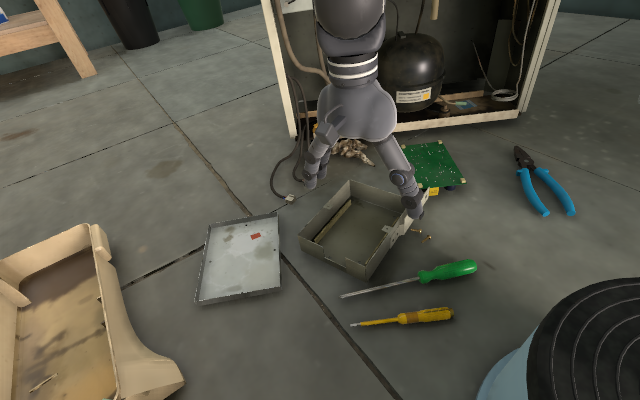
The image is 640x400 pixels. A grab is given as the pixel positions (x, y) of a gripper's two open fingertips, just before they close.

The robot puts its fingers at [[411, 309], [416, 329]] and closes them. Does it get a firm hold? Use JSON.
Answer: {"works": true}

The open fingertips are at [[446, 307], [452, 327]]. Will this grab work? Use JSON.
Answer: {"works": false, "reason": "off_balance"}

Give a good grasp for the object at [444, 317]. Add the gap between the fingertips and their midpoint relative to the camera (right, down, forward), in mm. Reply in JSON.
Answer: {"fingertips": [[398, 310], [405, 333]], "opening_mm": 33, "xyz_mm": [112, 167, 444]}

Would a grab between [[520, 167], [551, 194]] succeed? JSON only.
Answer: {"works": false, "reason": "too_narrow"}

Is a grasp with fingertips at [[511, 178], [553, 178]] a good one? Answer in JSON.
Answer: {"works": true}

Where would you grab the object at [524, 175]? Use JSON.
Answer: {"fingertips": [[511, 182], [558, 180]]}

